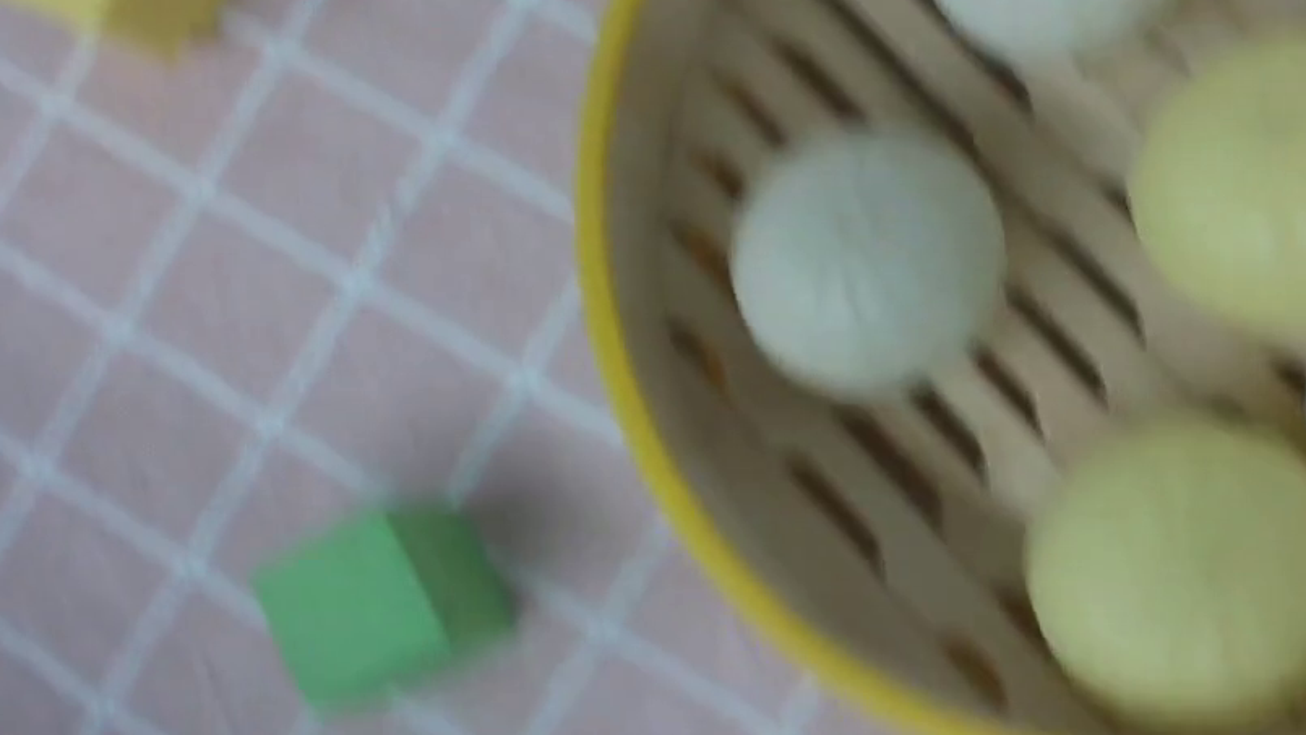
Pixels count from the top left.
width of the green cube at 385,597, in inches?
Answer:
1.8 inches
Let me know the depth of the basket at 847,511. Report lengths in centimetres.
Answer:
29.5 centimetres
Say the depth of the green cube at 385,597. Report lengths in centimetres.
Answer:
30.6 centimetres
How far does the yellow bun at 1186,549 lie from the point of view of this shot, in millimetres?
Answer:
247 millimetres
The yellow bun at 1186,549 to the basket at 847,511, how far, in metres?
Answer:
0.076 metres
